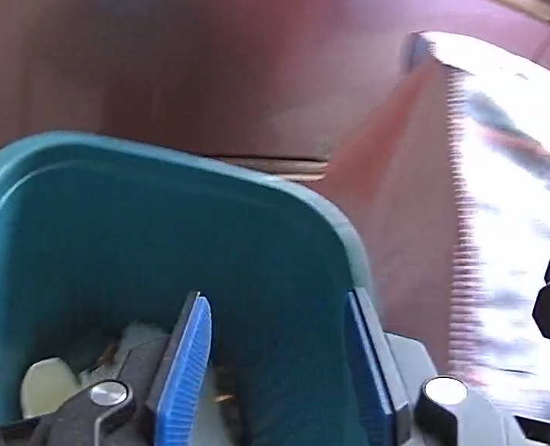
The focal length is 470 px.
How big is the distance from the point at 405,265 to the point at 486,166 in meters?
0.065

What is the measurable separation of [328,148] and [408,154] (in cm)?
33.5

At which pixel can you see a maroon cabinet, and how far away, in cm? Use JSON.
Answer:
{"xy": [195, 34], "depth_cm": 44.2}

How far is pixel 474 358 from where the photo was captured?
0.147m

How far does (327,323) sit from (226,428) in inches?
4.63

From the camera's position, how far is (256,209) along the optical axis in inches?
9.81

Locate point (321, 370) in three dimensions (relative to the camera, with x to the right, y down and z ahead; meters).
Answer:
(0.023, 0.075, 0.228)

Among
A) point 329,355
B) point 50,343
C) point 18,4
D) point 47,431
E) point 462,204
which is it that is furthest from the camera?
point 18,4

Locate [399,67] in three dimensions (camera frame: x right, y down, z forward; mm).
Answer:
(154, -189, 543)

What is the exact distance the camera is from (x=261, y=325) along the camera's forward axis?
0.287 metres

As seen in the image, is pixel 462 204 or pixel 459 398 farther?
pixel 462 204

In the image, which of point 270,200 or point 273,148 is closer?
point 270,200

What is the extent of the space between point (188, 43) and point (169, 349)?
0.417 m

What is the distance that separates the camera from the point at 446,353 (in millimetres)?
159

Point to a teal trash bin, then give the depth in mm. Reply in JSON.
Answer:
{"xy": [120, 239], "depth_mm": 258}

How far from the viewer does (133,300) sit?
291 millimetres

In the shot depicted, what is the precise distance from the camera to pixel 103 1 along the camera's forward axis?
38.5 cm

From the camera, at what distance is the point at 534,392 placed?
13.9cm

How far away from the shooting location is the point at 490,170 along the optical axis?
21.5 cm

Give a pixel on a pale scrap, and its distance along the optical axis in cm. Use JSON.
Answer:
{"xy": [43, 382], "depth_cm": 26.4}
